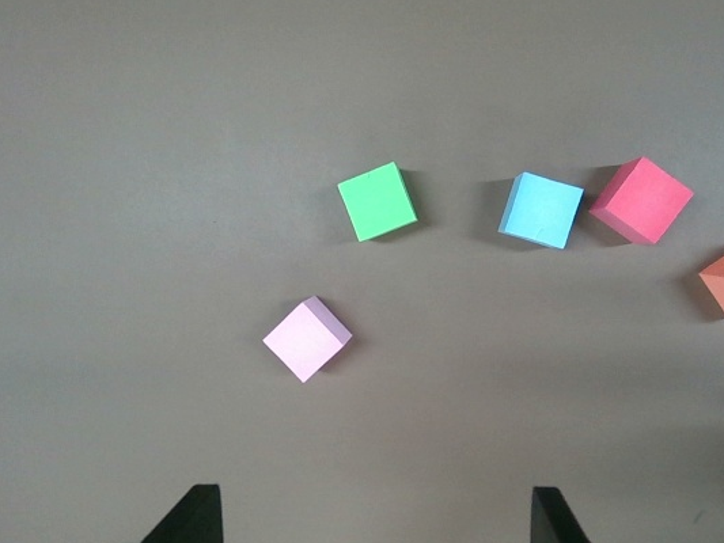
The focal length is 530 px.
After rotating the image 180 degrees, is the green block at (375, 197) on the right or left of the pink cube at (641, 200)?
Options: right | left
right
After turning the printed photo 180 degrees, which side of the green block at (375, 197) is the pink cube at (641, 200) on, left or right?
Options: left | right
left
